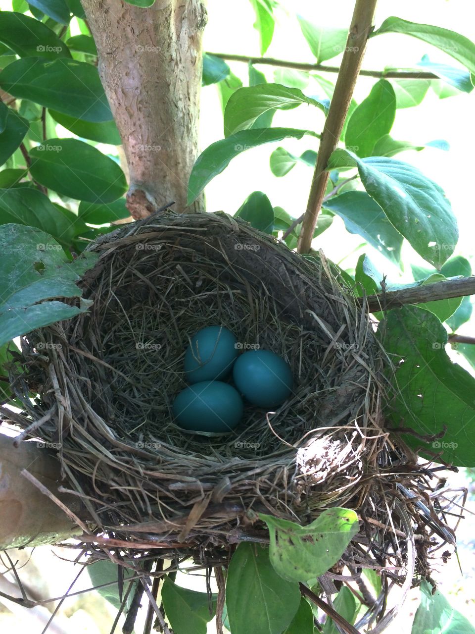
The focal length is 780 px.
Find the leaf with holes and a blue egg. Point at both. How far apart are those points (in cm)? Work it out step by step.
Leaf with holes: pixel (406, 203), depth ≈ 26.8 cm
Blue egg: pixel (208, 407), depth ≈ 35.1 cm
Gap in the image plane ≈ 10.7 cm
Depth gap = 35.1 - 26.8 = 8.3 cm
Total distance = √(gap in the image plane² + depth gap²) = √(10.7² + 8.3²) = 13.5 cm
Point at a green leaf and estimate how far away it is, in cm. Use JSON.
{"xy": [231, 150], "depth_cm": 29.1}
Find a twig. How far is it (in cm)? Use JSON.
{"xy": [325, 68], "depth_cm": 35.4}
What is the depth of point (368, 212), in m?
0.34
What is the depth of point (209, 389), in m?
0.36
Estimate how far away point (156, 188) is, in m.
0.34
